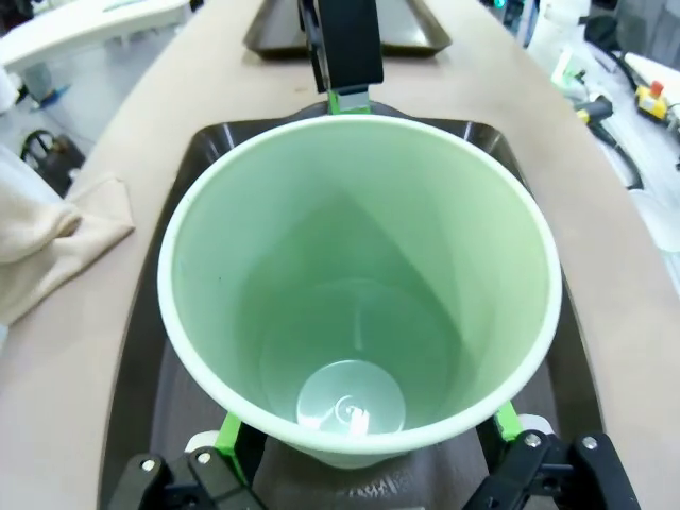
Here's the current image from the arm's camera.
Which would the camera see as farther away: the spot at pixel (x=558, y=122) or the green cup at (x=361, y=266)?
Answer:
The spot at pixel (x=558, y=122) is further.
